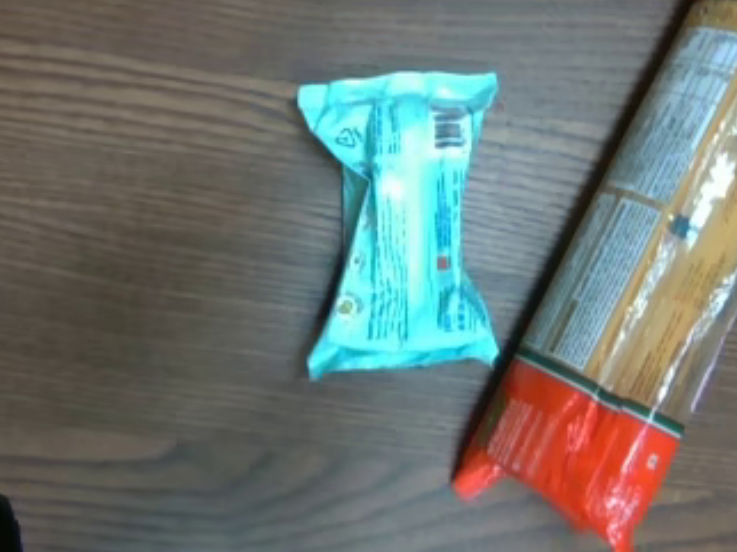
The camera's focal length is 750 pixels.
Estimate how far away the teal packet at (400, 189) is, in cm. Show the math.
Physical span ≈ 12.4 cm
Edges: (397, 74), (407, 367)
Span in pixels = sqrt((407 - 397)^2 + (367 - 74)^2) = 293 px
Distance from the camera = focal length * physical span / span in pixels = 750 * 12.4 / 293 = 31.7 cm
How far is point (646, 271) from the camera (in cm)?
30.4
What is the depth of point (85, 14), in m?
0.319
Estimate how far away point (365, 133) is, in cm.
30.6
